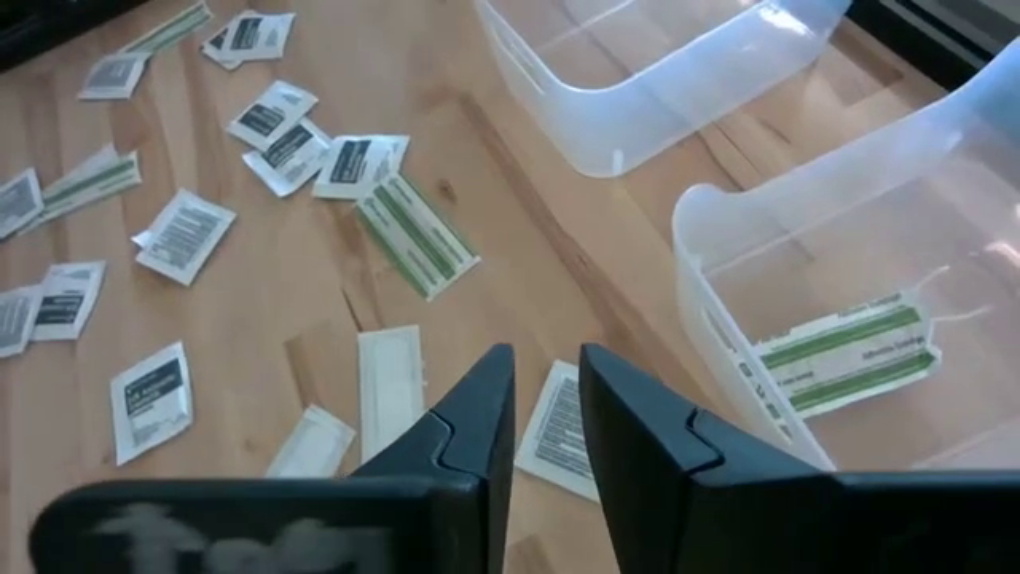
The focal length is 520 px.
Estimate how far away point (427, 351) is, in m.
0.284
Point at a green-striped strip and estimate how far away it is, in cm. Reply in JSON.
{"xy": [402, 216], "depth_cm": 32.5}
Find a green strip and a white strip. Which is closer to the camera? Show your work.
Green strip: pixel (904, 316), depth ≈ 23.6 cm
White strip: pixel (388, 348), depth ≈ 28.8 cm
Comparison: 23.6 < 28.8
Closer: green strip
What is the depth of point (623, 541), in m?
0.082
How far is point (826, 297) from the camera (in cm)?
25.5
